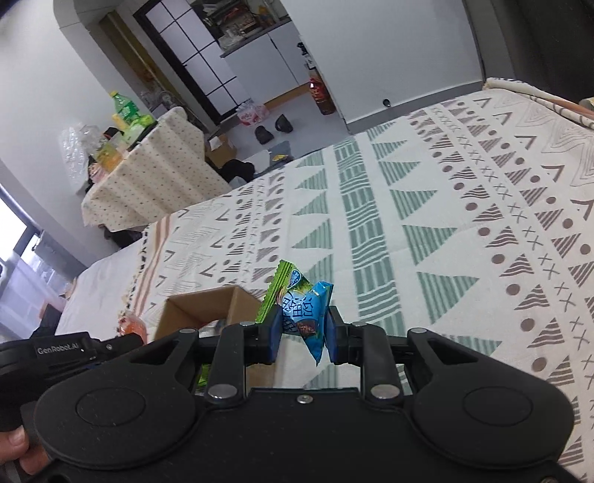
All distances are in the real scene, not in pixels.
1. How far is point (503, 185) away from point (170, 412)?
448 mm
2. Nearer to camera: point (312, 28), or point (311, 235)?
point (311, 235)
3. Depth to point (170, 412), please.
45 mm
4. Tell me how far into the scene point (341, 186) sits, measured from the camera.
507 mm
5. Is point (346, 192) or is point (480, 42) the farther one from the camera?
point (480, 42)
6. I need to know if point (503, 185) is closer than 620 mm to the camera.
yes
